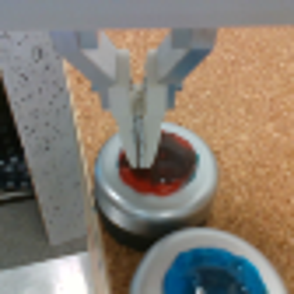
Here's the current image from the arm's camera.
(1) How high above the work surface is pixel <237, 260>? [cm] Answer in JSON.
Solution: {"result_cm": 4.4}
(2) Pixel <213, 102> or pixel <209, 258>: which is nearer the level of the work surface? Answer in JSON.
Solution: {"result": "pixel <213, 102>"}
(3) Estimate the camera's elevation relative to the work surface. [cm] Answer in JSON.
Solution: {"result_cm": 18.9}
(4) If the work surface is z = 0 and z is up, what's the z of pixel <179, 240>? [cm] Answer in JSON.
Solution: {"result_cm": 4.0}
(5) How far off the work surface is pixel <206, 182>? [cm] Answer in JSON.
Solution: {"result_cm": 3.8}
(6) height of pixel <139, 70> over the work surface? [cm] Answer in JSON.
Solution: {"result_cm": 0.0}
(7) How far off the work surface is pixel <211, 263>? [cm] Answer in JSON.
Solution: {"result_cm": 4.4}
